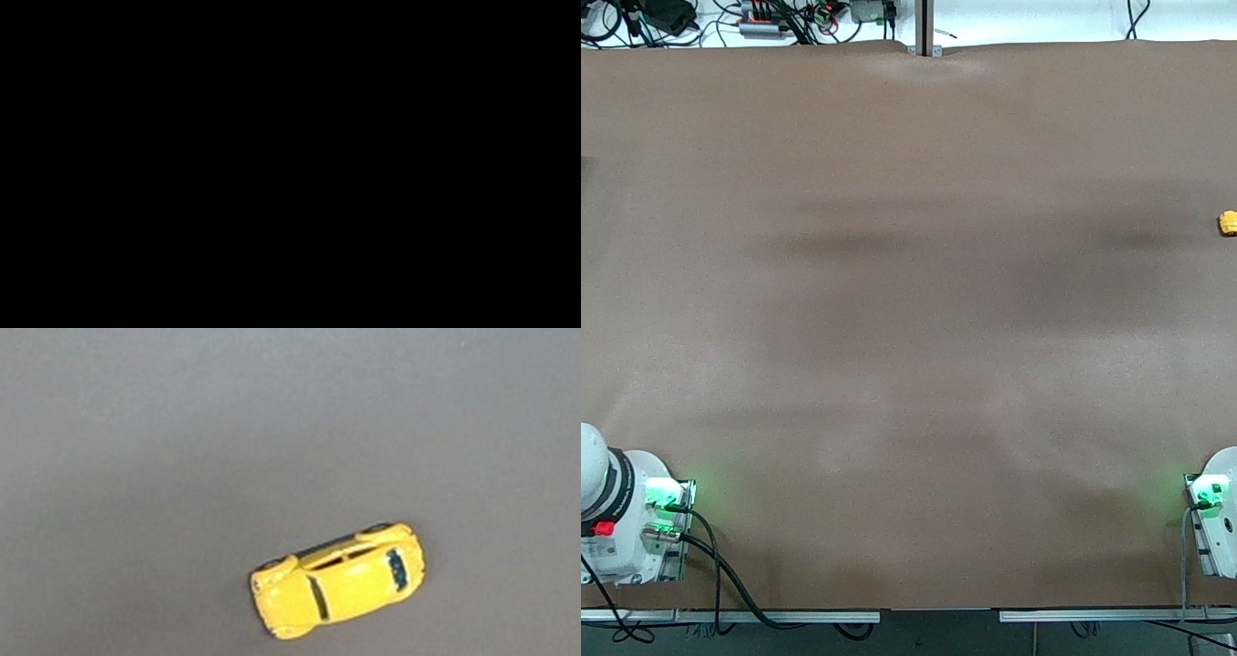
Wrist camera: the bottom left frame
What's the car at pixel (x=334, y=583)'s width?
About 4.8 centimeters
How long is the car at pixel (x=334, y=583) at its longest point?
About 10.7 centimeters
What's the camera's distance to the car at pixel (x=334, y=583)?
About 48.4 centimeters
